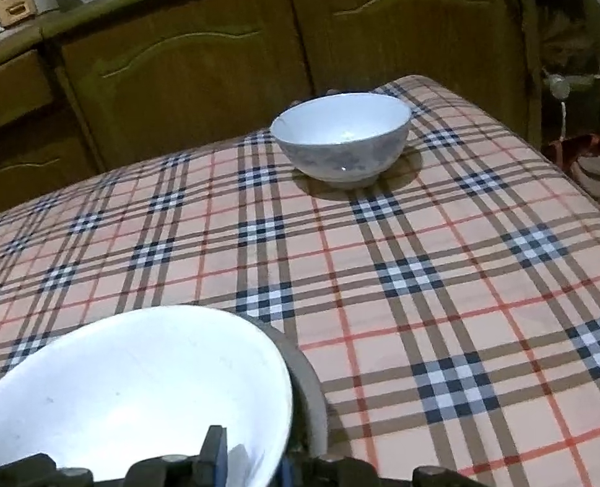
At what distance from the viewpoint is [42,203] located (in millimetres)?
585

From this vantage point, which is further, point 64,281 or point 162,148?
point 162,148

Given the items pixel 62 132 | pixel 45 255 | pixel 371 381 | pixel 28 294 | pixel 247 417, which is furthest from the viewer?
pixel 62 132

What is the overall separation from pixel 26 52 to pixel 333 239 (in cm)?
61.5

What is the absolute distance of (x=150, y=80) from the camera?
682mm

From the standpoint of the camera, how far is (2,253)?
48.4cm

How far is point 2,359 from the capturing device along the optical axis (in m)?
0.318

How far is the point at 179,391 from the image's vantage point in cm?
18.2

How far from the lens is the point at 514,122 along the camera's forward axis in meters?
0.748

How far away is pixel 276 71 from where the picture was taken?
27.13 inches

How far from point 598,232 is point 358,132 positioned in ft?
0.827

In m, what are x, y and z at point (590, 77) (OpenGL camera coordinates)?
(0.626, 0.384, -0.806)

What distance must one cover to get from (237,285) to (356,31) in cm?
50.5

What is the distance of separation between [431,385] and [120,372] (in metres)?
0.158

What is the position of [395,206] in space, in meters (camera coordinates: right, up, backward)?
(0.082, 0.033, -0.390)

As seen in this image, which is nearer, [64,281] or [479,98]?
[64,281]

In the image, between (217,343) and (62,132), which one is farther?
(62,132)

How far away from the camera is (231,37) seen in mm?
657

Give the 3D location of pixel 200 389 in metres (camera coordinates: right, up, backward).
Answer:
(-0.040, -0.059, -0.177)

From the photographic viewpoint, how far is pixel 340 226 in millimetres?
382

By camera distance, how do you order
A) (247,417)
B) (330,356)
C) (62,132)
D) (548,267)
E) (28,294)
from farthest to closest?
(62,132) > (28,294) > (548,267) > (330,356) > (247,417)

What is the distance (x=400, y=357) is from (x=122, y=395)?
15.1 cm

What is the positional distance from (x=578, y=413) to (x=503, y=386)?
45mm
